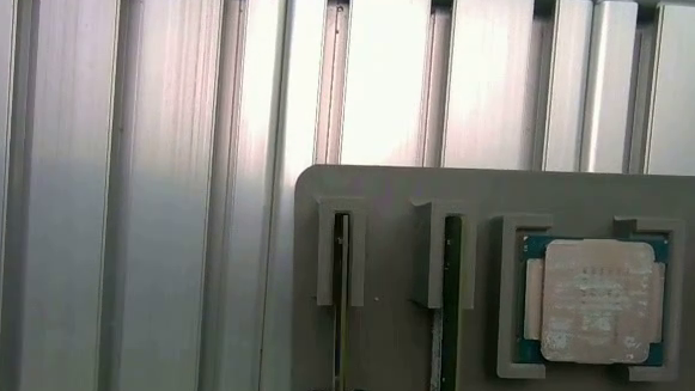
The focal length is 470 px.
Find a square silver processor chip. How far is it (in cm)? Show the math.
Pixel: (601, 286)
Edges: (601, 239), (601, 362)
Apparent size = 362 − 239 = 123 px
Actual size ≈ 4.3 cm
Depth = focal length × actual size / apparent size = 470 × 4.3 / 123 = 16.4 cm
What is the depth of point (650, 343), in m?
0.165
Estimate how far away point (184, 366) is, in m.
0.185
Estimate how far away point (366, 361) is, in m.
0.175
